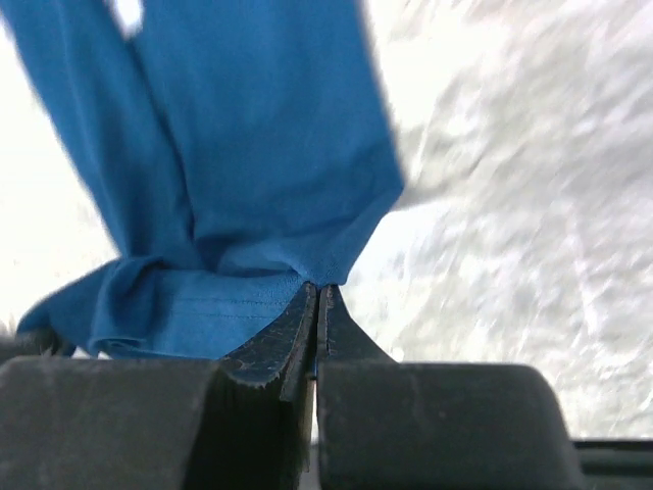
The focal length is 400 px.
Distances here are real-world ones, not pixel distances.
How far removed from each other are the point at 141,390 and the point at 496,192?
210 millimetres

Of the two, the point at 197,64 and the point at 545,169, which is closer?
the point at 545,169

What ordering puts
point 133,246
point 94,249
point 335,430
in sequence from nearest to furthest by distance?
point 335,430, point 133,246, point 94,249

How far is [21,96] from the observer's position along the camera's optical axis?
10.76 inches

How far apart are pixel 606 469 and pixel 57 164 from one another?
0.422 meters

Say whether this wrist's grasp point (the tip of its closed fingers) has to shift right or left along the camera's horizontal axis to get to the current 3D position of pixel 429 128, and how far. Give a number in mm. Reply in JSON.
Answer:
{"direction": "right", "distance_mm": 55}

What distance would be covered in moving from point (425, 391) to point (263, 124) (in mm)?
215

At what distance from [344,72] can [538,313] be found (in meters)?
0.173

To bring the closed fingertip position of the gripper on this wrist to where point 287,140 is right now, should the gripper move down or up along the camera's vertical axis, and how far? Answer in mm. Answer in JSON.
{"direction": "up", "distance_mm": 76}

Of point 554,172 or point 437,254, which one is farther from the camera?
point 437,254

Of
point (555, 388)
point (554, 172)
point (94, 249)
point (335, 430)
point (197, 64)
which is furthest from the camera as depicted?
point (94, 249)

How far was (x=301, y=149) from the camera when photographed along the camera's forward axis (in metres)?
0.225

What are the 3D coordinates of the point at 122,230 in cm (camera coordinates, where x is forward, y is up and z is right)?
(26.8, 0.9, -14.2)

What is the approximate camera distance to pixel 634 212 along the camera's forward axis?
19.8 cm

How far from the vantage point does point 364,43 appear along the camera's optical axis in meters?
0.203

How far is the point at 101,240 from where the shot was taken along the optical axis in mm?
301

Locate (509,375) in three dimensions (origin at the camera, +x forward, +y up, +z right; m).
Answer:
(0.033, -0.011, 0.014)

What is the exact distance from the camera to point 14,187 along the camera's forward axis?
1.003ft

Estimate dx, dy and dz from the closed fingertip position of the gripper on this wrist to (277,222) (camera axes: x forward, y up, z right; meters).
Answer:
(0.090, 0.031, -0.029)

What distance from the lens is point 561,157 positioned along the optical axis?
0.649 ft

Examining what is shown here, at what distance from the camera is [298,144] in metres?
0.225

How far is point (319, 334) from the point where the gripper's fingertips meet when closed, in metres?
0.054

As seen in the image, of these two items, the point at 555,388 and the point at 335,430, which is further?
the point at 555,388

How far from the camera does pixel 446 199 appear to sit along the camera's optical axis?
221 mm

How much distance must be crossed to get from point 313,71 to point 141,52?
10.5 cm

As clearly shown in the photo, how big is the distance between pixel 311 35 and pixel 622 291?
0.700 feet

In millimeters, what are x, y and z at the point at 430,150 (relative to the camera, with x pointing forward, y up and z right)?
(214, 49, 51)
